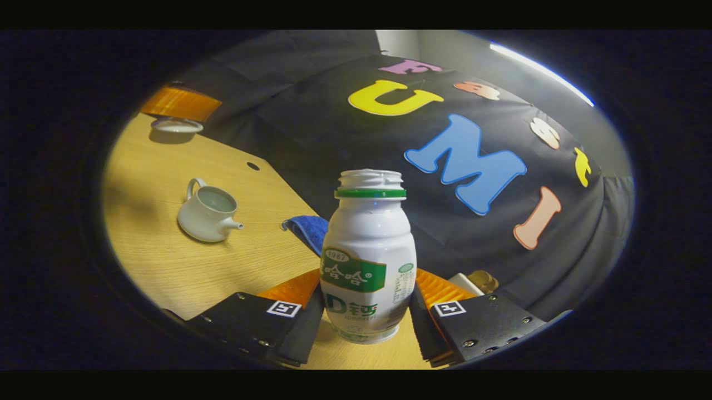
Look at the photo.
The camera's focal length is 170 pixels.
Less than 100 centimetres between the lens and the spot at pixel [324, 155]? Answer in JSON.
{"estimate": true}
What's the depth to the spot at pixel [248, 270], in centimeters? Answer in JSON.
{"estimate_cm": 17.7}
Compute the depth of the spot at pixel [411, 116] in camera coordinates. (Unit: centimeters) Answer in JSON.
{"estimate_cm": 46.7}
